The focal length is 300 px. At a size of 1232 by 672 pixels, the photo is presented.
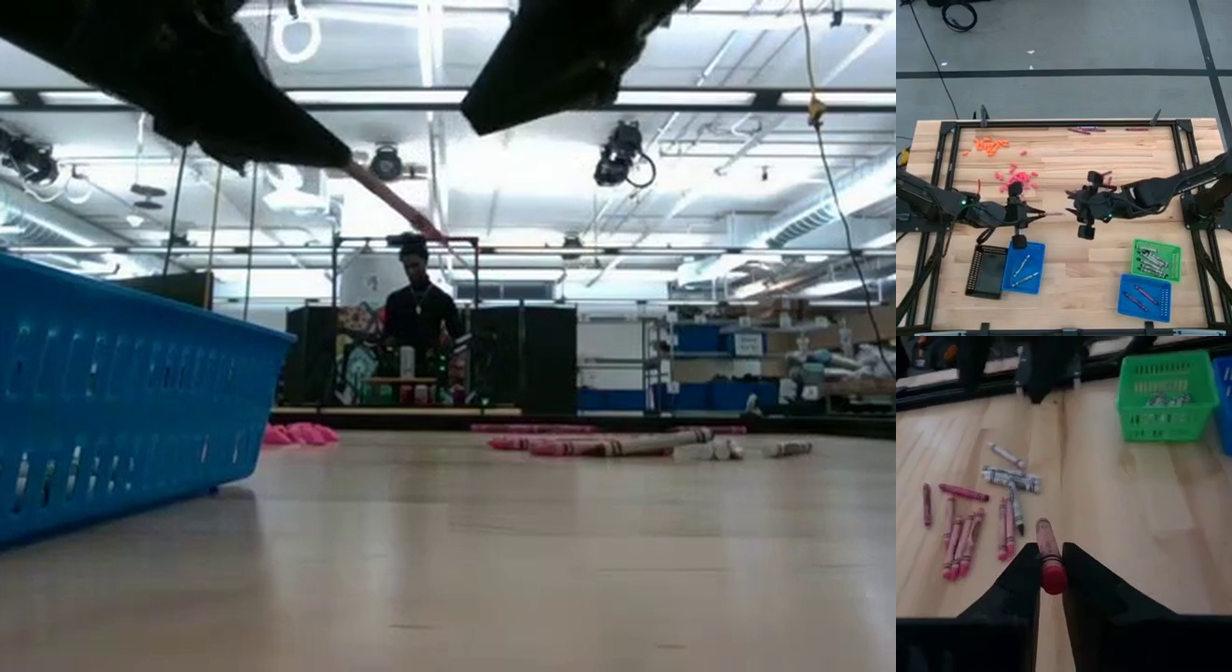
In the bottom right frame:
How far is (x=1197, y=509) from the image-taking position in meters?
0.326

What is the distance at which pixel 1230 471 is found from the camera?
0.360 m

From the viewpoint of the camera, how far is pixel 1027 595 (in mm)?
67

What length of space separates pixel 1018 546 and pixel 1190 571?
16.3 centimetres

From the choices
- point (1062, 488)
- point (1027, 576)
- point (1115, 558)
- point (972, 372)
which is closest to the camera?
point (1027, 576)

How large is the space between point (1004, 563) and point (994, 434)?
0.252 metres

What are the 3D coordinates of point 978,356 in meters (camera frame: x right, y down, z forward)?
(-0.041, -0.070, 0.140)

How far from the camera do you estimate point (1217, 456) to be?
0.380 metres

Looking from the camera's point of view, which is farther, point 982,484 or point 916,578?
point 982,484

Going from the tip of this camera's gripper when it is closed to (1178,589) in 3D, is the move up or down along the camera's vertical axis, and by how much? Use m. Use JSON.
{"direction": "down", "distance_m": 0.052}

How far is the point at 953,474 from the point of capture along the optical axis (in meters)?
0.420

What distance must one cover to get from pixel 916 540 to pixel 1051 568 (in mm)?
304

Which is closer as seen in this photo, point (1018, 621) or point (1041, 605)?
point (1018, 621)

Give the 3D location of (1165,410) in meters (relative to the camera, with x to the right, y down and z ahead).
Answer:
(0.116, -0.109, 0.369)

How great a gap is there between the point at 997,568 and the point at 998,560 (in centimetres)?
1.0

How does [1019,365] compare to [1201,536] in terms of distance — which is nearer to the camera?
[1201,536]

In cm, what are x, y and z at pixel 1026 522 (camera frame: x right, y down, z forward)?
(-4.3, 2.1, 34.0)

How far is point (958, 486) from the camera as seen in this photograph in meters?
0.400

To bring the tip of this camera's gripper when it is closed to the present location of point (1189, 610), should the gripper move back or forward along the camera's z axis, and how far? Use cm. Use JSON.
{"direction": "forward", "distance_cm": 14.5}

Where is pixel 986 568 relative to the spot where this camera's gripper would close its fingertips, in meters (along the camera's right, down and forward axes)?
(-0.075, 0.046, 0.192)

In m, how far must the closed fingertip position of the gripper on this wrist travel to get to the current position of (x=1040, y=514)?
0.237

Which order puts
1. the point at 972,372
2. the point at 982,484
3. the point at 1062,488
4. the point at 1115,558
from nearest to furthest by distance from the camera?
the point at 972,372, the point at 1115,558, the point at 1062,488, the point at 982,484

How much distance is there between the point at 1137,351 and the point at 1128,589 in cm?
54.3

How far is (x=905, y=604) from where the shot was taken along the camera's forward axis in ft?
0.923

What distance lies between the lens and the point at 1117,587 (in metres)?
0.074

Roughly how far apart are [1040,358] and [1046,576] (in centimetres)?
9.2

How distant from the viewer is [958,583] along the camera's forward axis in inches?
11.49
